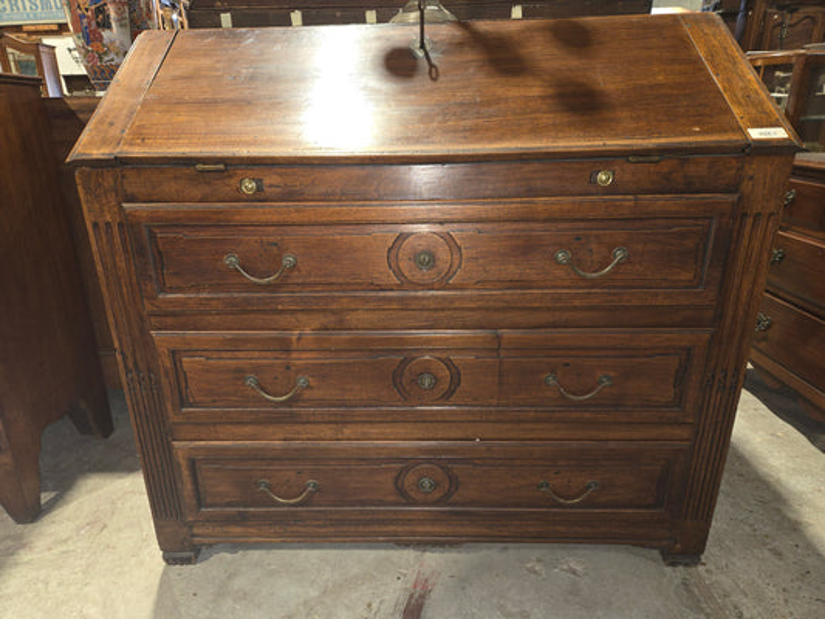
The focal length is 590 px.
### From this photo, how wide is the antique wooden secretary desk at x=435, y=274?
Around 1.180 metres.

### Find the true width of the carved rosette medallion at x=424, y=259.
Around 0.126 metres.

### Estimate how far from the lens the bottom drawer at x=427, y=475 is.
Around 1.179 metres.

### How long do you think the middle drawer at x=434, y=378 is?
Around 0.992 metres.

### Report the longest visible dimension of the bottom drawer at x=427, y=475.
Around 0.990 metres.

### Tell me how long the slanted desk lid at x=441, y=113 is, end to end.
Around 1.181 metres.

